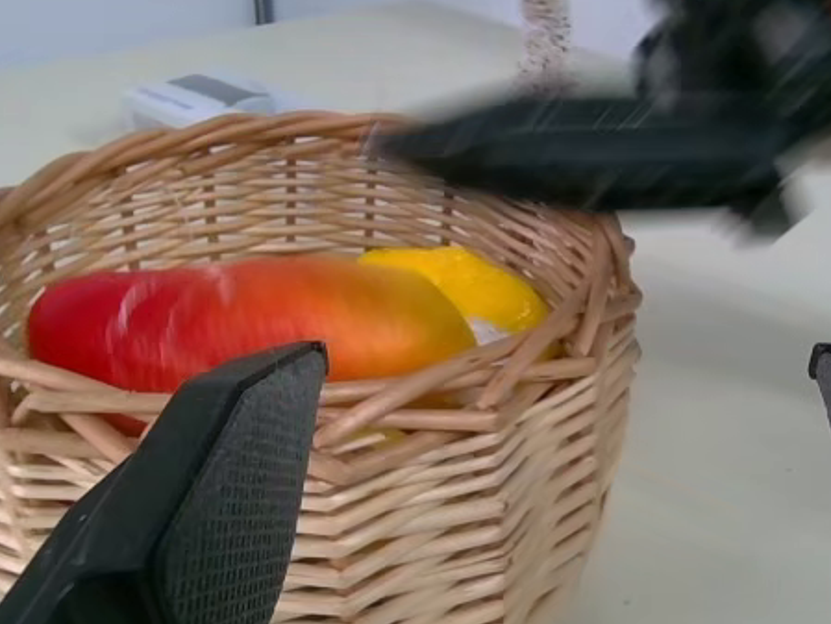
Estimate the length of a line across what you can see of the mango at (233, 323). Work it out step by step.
True size ≈ 11.4 cm
Endpoints: (27, 338), (454, 308)
Size in the image = √((454 - 27)² + (338 - 308)²) = 428 px
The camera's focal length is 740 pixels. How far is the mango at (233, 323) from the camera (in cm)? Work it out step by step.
Distance from the camera = focal length × true size / size in the image = 740 × 11.4 / 428 = 19.7 cm
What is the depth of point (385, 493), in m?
0.157
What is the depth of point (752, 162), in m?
0.126
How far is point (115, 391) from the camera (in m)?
0.145
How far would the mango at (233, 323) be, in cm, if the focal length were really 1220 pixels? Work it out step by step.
Distance from the camera = focal length × true size / size in the image = 1220 × 11.4 / 428 = 32.5 cm
